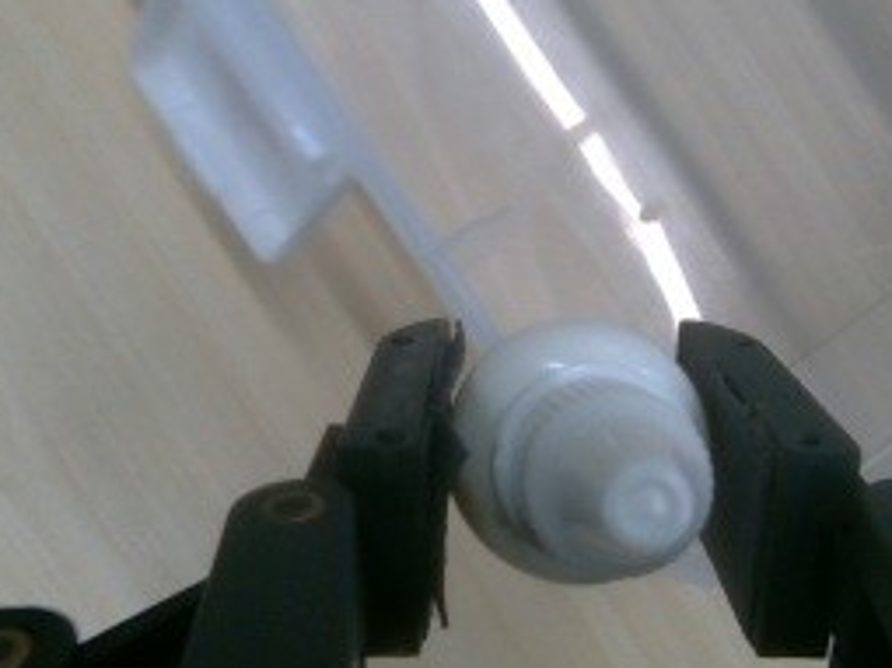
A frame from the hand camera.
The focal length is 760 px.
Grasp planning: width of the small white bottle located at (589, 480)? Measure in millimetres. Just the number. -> 25
